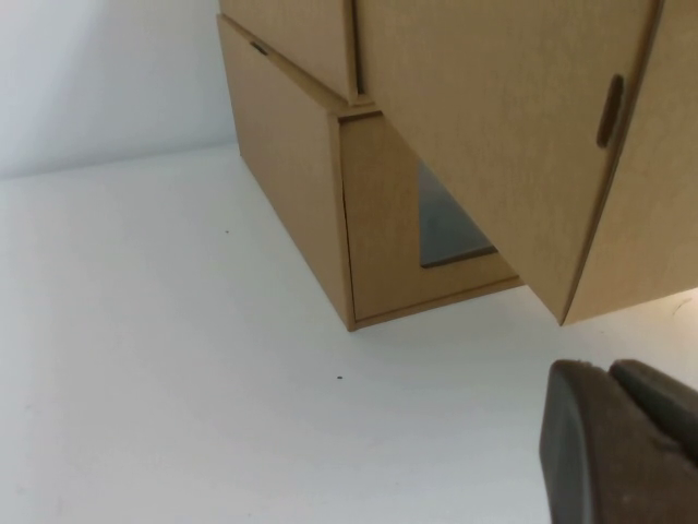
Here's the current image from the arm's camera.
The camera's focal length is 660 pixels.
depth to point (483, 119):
9 in.
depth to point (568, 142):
7 in.
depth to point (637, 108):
7 in.
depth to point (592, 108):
7 in.
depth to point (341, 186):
14 in.
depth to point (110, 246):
21 in.
